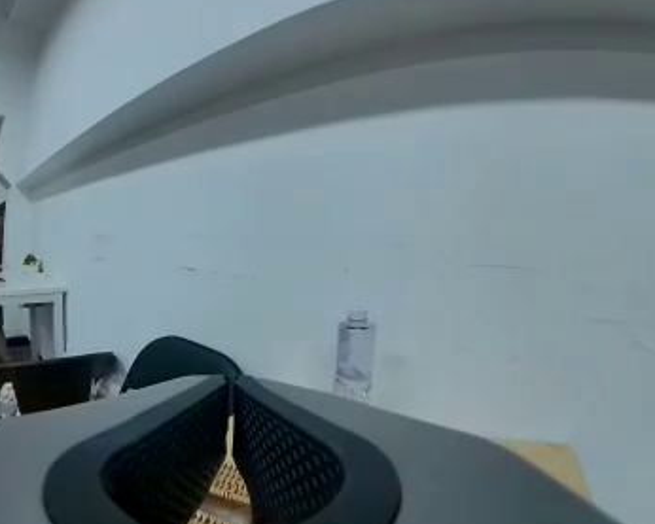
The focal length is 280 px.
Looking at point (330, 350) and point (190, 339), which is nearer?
point (330, 350)

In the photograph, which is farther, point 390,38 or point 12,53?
point 12,53

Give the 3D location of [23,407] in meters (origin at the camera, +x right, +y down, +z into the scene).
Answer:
(-0.907, 0.511, 0.526)

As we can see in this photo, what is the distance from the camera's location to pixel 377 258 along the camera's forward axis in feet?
1.771

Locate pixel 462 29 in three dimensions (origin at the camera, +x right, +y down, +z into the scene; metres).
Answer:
(0.280, -0.411, 0.442)

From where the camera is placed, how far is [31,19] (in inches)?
42.34

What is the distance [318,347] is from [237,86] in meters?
0.651

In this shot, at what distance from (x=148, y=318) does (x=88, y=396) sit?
0.380 meters

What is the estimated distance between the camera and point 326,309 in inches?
22.76

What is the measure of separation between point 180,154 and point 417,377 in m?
0.816

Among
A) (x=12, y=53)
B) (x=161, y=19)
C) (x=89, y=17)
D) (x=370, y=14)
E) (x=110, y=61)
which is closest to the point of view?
(x=370, y=14)

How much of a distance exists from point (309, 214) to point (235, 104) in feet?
1.200

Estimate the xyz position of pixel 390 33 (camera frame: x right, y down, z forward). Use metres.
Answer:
(0.146, -0.420, 0.463)

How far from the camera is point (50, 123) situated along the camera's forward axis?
3.088 feet

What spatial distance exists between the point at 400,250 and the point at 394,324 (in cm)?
13.1

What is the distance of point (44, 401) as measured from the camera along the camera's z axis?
0.583 metres

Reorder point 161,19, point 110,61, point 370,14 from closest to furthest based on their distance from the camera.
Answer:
1. point 370,14
2. point 161,19
3. point 110,61

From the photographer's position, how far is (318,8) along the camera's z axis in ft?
1.278

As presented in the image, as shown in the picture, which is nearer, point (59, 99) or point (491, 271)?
point (491, 271)

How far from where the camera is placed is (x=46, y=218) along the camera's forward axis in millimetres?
1281

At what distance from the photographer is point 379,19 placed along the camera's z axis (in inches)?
16.77

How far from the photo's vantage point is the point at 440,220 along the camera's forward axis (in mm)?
496

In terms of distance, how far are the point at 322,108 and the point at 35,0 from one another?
2.846 m
